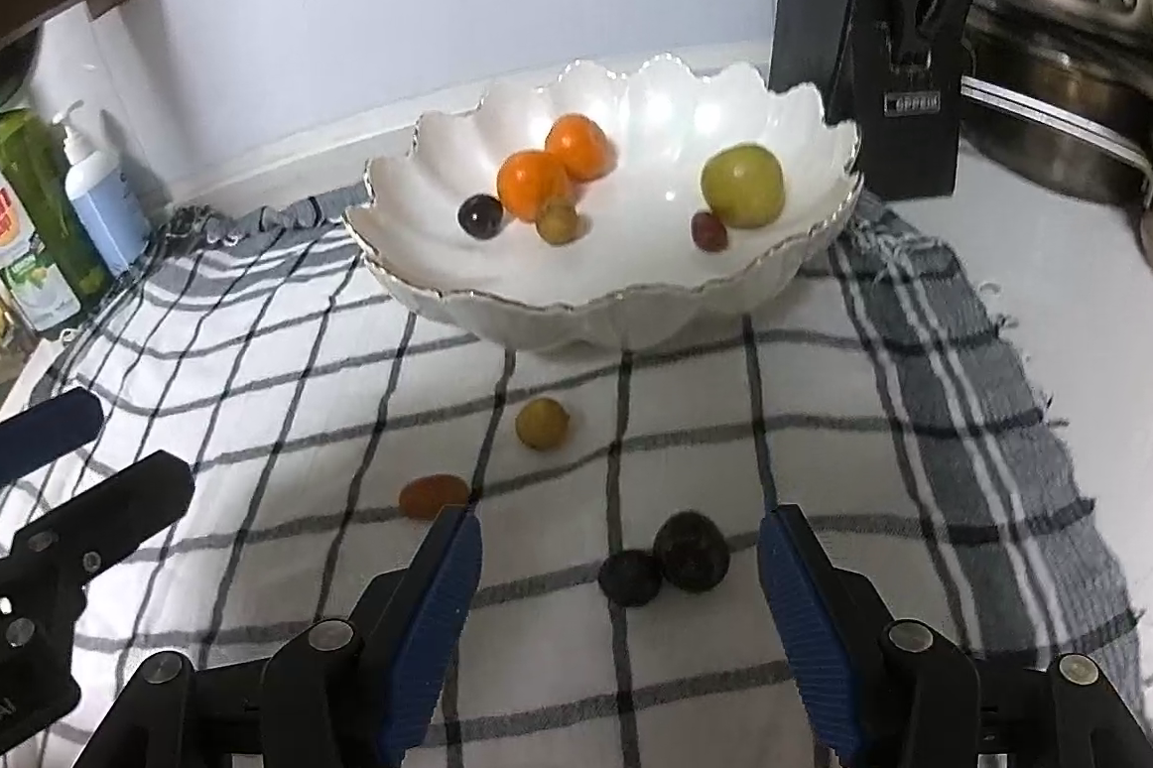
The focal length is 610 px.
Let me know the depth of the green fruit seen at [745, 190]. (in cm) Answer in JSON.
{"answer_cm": 32.4}

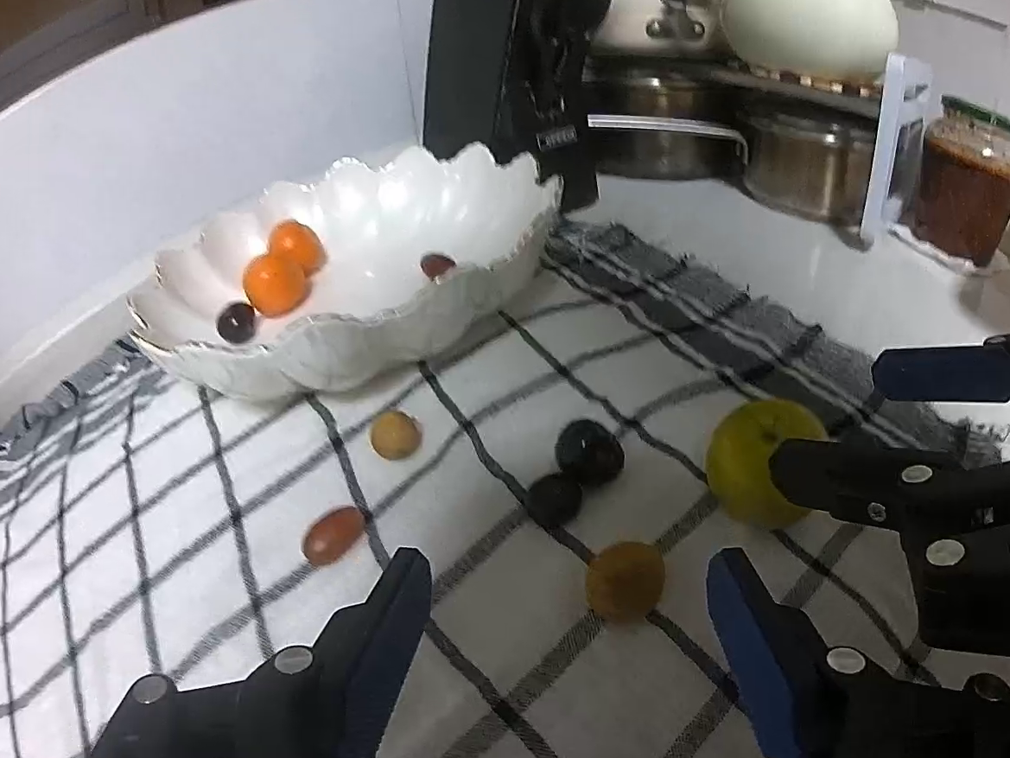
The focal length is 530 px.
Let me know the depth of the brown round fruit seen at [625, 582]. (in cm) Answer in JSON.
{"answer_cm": 16.2}

